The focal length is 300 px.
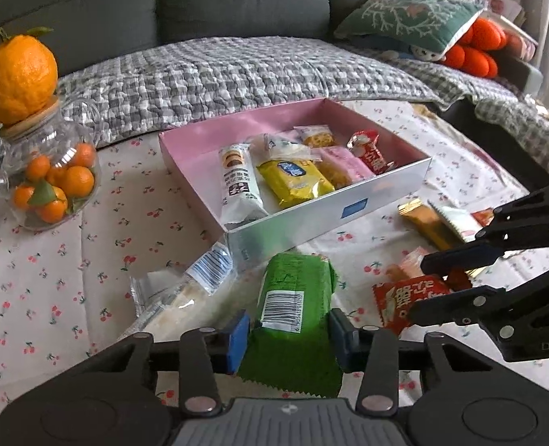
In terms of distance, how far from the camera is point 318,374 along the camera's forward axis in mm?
131

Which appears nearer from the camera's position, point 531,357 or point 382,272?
point 531,357

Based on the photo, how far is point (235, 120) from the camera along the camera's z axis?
0.368 metres

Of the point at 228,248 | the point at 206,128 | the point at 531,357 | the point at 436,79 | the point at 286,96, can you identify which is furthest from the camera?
the point at 436,79

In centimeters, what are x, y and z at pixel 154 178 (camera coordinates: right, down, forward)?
(-14.3, -5.4, 33.6)

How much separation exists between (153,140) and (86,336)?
0.284 meters

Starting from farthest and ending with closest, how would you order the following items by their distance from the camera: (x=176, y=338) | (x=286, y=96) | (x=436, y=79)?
1. (x=436, y=79)
2. (x=286, y=96)
3. (x=176, y=338)

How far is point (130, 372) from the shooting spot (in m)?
0.068

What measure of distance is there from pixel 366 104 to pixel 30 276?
56.8 centimetres

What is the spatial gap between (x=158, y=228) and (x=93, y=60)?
2.351ft

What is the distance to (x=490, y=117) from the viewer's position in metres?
0.585

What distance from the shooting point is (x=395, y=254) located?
252 millimetres

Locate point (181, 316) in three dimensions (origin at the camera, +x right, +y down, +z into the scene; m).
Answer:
(-0.057, 0.056, 0.170)

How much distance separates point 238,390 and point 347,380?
2.76 inches

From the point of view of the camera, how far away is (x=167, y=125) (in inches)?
15.17

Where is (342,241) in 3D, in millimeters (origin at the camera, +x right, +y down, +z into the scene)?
(61, 16, 262)

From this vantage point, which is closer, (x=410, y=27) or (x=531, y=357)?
(x=531, y=357)

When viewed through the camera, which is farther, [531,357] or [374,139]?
[374,139]

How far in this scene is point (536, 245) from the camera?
0.430 feet

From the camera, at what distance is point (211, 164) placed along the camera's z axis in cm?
35.2

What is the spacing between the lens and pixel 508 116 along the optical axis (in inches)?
21.44

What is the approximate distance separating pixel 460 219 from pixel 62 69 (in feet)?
3.160

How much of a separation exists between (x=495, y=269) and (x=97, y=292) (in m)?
0.374
